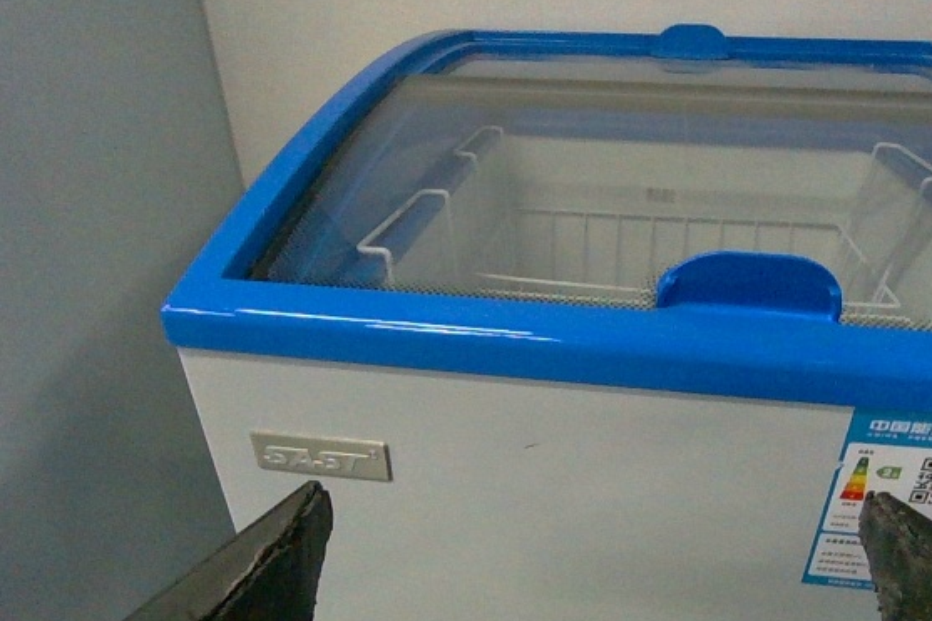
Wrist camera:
Question: How far ahead along the tool axis is the blue lid handle from the TCP?
(A) 29.1 centimeters (B) 11.9 centimeters (C) 18.6 centimeters
Answer: (C)

Question: To grab the blue lid handle, do I steer left or right?
(A) right (B) left
Answer: (A)

